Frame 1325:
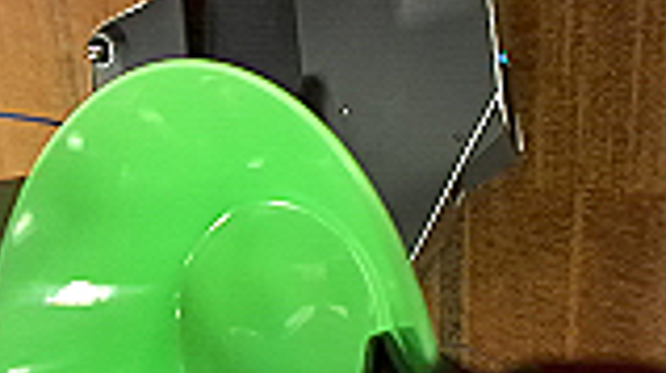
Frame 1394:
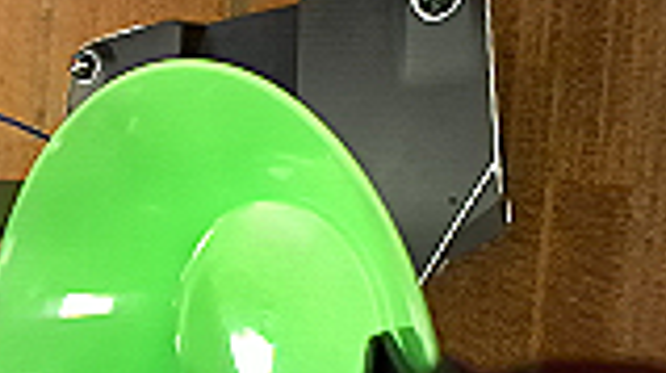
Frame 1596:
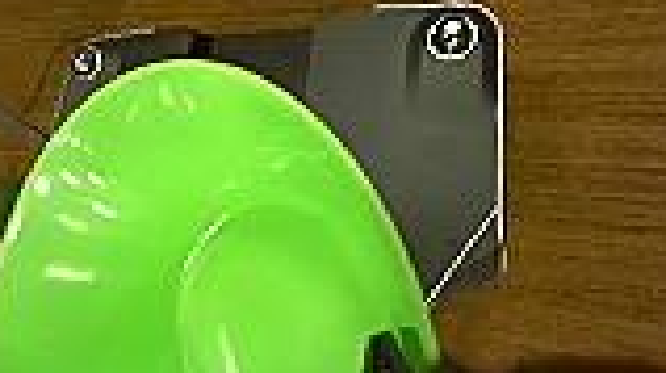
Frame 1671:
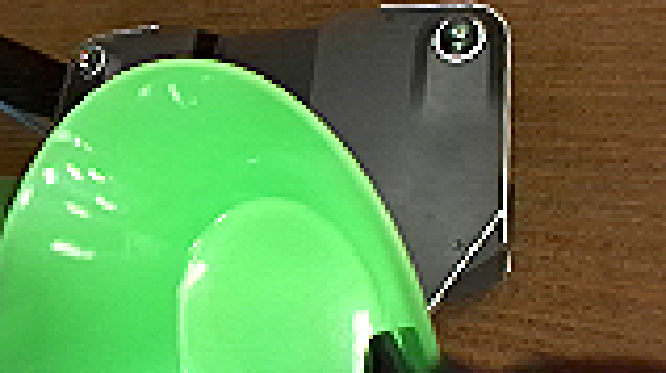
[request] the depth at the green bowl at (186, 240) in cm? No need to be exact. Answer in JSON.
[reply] {"estimate_cm": 19}
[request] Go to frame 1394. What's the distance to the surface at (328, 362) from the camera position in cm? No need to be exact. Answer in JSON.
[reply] {"estimate_cm": 16}
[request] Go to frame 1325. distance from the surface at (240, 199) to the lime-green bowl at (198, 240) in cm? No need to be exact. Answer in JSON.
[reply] {"estimate_cm": 3}
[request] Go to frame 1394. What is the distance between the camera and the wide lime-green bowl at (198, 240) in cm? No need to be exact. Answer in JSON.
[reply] {"estimate_cm": 19}
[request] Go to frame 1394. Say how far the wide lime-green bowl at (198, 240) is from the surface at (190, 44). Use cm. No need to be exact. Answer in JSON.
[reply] {"estimate_cm": 47}
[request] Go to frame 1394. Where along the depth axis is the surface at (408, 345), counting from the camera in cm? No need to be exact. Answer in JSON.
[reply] {"estimate_cm": 12}
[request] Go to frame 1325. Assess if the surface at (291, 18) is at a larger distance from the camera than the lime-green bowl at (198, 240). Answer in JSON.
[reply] {"estimate": true}
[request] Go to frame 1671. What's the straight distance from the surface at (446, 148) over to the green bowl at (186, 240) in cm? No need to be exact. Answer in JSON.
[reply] {"estimate_cm": 30}
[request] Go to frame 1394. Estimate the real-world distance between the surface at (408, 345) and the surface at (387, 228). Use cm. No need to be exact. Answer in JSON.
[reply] {"estimate_cm": 4}
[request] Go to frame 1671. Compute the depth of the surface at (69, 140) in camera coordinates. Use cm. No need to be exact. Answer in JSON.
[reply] {"estimate_cm": 17}
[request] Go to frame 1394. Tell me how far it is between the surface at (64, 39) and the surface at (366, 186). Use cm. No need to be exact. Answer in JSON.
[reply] {"estimate_cm": 121}
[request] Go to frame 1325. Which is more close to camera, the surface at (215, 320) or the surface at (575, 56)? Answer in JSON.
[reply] {"estimate": "surface at (215, 320)"}
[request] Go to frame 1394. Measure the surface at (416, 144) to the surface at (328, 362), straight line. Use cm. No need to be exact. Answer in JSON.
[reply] {"estimate_cm": 30}
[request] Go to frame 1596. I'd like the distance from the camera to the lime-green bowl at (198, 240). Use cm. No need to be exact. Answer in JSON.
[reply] {"estimate_cm": 18}
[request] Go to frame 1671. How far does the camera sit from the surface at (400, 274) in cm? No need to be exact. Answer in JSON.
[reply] {"estimate_cm": 12}
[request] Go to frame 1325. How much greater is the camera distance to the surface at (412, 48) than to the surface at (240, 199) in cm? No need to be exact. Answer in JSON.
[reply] {"estimate_cm": 24}
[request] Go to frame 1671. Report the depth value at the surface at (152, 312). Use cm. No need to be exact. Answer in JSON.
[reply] {"estimate_cm": 18}
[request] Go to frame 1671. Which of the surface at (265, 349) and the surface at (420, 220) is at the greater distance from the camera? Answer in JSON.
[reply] {"estimate": "surface at (420, 220)"}
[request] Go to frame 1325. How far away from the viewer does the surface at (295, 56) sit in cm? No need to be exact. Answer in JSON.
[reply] {"estimate_cm": 51}
